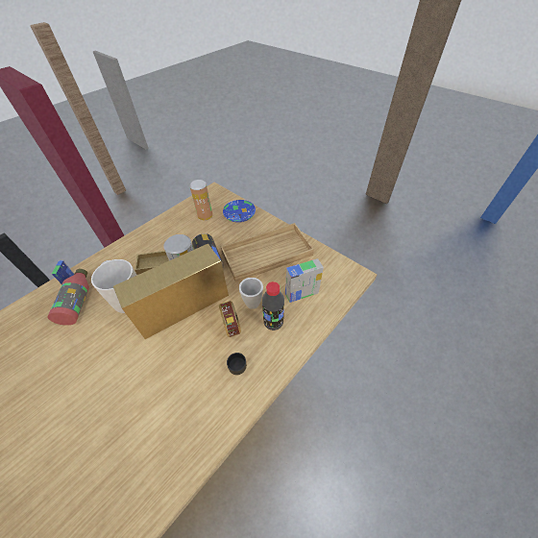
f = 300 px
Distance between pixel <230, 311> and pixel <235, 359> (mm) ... 117 mm
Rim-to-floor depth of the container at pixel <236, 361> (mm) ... 22 mm
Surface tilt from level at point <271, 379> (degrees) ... 0°
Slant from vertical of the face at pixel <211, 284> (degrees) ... 0°
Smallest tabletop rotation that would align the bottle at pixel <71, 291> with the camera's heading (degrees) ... 3°
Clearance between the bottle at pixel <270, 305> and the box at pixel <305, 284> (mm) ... 46 mm
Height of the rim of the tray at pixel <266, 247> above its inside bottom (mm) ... 23 mm
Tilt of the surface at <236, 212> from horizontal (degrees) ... 0°
